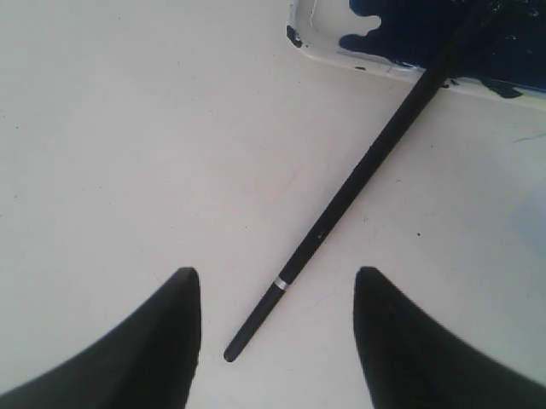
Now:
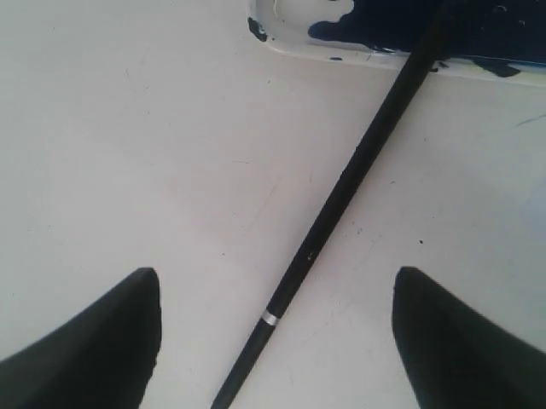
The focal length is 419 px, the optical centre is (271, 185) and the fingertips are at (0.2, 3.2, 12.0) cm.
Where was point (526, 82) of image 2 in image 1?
[526, 104]
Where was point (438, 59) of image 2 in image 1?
[450, 77]
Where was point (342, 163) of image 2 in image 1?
[356, 159]
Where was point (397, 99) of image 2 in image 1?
[410, 109]
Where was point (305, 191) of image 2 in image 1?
[322, 180]
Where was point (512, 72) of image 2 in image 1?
[514, 95]
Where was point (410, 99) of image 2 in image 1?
[421, 110]
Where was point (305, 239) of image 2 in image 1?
[318, 221]
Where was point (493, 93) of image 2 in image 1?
[498, 112]
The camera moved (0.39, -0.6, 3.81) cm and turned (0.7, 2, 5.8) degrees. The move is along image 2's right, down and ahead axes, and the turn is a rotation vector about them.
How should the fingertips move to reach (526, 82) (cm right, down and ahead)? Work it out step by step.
In image 1: (526, 104)
Lens distortion: small
With the camera's turn undone = (526, 104) rotated by (-0.7, -2, -5.8) degrees = (497, 87)
Parallax in x = 497 − 526 = -29 px
Pixels from centre = 497 − 271 = 226 px
Depth = (focal length × move right − pixels from centre × move ahead) / parallax = (419 × 0.39 − 226 × 3.81) / (-29) = (163.41 − 861.06) / (-29) = -697.65 / (-29) = 24.1 cm
Right of the camera ≈ 14.5 cm
Down from the camera ≈ -5.9 cm
From the fingertips = (right, down, depth) − fingertips = (14.5, -5.9, 24.1) − (0.2, 3.2, 12.0) = (14.3, -9.1, 12.1) cm
Between the fingers? no
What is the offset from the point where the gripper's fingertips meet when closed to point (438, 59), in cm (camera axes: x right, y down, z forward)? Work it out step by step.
In image 1: (450, 77)
Lens distortion: small
With the camera's turn undone = (450, 77) rotated by (-0.7, -2, -5.8) degrees = (421, 67)
Parallax in x = 421 − 438 = -17 px
Pixels from centre = 421 − 271 = 150 px
Depth = (focal length × move right − pixels from centre × move ahead) / parallax = (419 × 0.39 − 150 × 3.81) / (-17) = (163.41 − 571.5) / (-17) = -408.09 / (-17) = 24.0 cm
Right of the camera = (x − centre x) × depth / focal length = (438 − 271) × 24.0 / 419 = 9.6 cm
Down from the camera = (y − centre y) × depth / focal length = (59 − 185) × 24.0 / 419 = -7.2 cm
From the fingertips = (right, down, depth) − fingertips = (9.6, -7.2, 24.0) − (0.2, 3.2, 12.0) = (9.4, -10.4, 12.0) cm
Between the fingers? no
